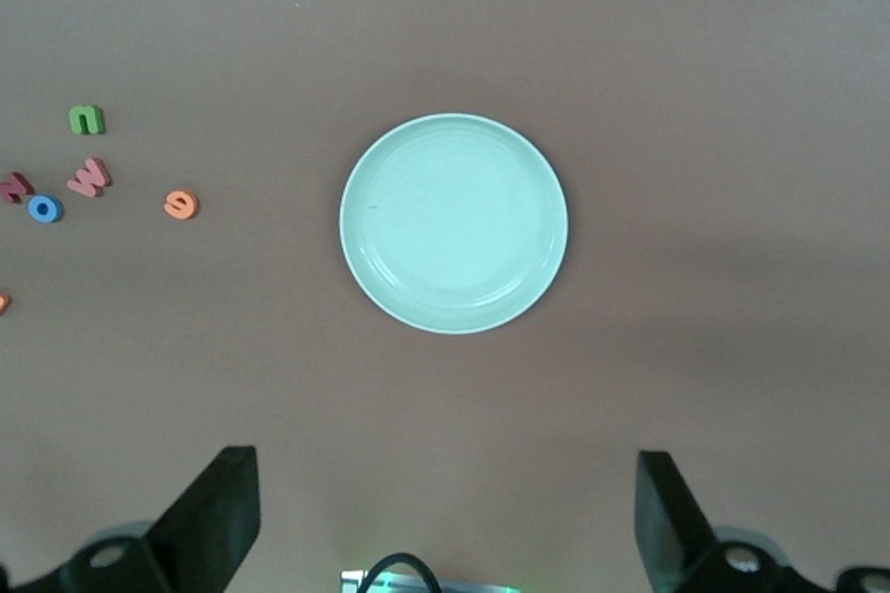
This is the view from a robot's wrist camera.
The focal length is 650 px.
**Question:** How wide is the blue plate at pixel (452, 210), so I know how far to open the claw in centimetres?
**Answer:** 19.9 cm

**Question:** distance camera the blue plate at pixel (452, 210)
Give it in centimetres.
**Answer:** 58.0 cm

